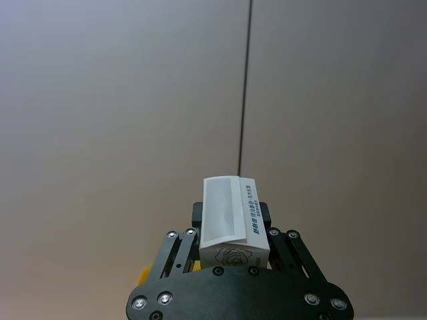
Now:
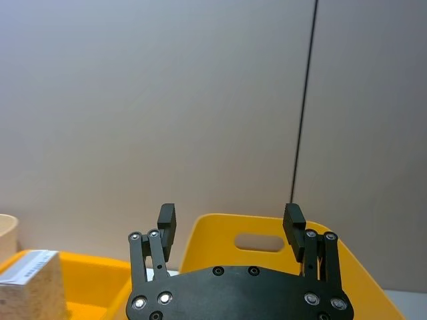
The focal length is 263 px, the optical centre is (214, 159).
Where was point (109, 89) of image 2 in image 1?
[43, 139]
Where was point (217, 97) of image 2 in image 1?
[156, 146]
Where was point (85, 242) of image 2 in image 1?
[10, 306]
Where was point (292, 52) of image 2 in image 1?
[225, 105]
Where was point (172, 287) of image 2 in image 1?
on the gripper
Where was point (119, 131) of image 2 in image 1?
[53, 182]
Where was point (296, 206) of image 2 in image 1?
on the gripper
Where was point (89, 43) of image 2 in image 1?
[19, 93]
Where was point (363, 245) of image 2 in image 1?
hidden
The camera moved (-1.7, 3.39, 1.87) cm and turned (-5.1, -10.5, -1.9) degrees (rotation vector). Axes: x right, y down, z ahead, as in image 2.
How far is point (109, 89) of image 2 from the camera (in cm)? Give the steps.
In image 1: (43, 139)
Lens distortion: small
Without the rotation = (43, 139) rotated by (5.1, 10.5, 1.9) degrees = (105, 114)
Shift in y = 114 - 89 = 25 px
Pixels from centre = 114 - 159 = -45 px
Depth = (focal length * move down - pixels from centre * move ahead) / shift = (263 * 3.39 - (-45) * 1.87) / 25 = (891.57 - (-84.15)) / 25 = 975.72 / 25 = 39.0 cm
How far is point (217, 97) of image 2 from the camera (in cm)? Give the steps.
In image 1: (156, 146)
Lens distortion: small
Without the rotation = (156, 146) rotated by (5.1, 10.5, 1.9) degrees = (206, 122)
Shift in y = 122 - 97 = 25 px
Pixels from centre = 122 - 159 = -37 px
Depth = (focal length * move down - pixels from centre * move ahead) / shift = (263 * 3.39 - (-37) * 1.87) / 25 = (891.57 - (-69.19)) / 25 = 960.76 / 25 = 38.4 cm
